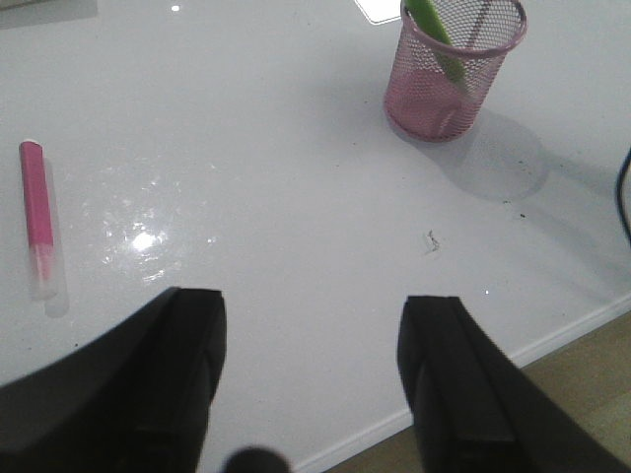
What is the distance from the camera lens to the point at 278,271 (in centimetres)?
34.5

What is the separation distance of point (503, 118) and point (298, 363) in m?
0.275

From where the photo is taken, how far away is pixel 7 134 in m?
0.398

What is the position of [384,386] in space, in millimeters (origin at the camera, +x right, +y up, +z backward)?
(43, -109, -308)

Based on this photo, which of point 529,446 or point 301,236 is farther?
point 301,236

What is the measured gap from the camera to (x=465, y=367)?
0.088 metres

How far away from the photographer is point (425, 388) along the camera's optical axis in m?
0.091

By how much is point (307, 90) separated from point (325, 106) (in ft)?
0.084

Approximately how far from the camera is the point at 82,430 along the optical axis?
0.068 m

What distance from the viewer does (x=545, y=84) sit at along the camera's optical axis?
17.63 inches

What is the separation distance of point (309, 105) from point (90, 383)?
372mm

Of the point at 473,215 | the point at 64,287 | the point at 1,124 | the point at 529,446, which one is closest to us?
the point at 529,446

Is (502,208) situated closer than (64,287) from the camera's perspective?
No

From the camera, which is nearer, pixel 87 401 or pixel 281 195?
pixel 87 401

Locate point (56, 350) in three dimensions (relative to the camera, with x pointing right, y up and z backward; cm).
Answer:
(-16.6, -8.7, -31.2)

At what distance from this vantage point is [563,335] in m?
0.330

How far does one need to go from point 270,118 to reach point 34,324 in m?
0.233

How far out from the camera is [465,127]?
408 millimetres

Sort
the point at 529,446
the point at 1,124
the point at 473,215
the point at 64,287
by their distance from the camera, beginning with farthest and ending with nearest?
the point at 1,124
the point at 473,215
the point at 64,287
the point at 529,446

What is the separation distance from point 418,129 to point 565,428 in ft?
1.143

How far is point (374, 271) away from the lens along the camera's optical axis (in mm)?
348

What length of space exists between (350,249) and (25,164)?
253mm

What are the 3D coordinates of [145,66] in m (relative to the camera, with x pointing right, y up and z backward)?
(-0.155, 0.134, -0.441)
